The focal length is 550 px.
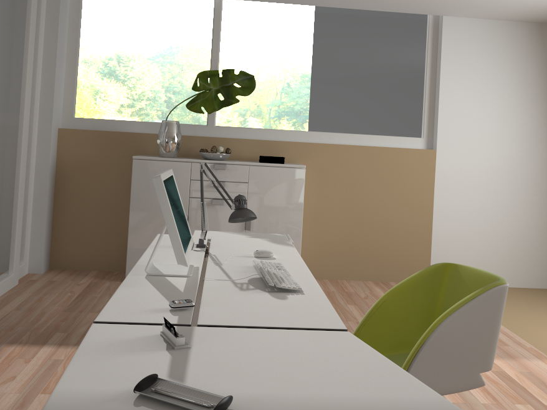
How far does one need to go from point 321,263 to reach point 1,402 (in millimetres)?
3225

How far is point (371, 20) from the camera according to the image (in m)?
5.27

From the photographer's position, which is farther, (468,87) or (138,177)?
(468,87)

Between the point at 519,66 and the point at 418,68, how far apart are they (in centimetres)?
99

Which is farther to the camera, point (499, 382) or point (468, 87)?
point (468, 87)

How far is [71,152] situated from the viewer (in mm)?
5068

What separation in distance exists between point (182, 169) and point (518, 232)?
3355mm

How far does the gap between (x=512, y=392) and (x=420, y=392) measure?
2.07 m

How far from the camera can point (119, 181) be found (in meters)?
5.14

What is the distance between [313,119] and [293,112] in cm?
21

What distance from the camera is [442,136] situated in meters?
5.35

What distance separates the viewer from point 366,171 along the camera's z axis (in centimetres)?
533

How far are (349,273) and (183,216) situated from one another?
314cm

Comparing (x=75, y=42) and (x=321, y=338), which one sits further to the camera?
(x=75, y=42)

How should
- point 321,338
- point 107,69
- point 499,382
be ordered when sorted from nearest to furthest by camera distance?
point 321,338 → point 499,382 → point 107,69

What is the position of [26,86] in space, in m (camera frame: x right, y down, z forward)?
(-2.00, -0.95, 4.34)

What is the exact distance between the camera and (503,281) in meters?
2.16

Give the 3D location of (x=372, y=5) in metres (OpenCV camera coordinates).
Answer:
(0.94, -1.87, 4.96)

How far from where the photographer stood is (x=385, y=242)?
5.42 m

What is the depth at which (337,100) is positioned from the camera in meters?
5.33

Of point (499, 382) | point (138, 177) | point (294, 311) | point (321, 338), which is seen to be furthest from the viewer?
point (138, 177)

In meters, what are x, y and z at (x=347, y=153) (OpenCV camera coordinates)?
(0.71, -0.50, 5.28)

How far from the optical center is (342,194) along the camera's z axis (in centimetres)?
533
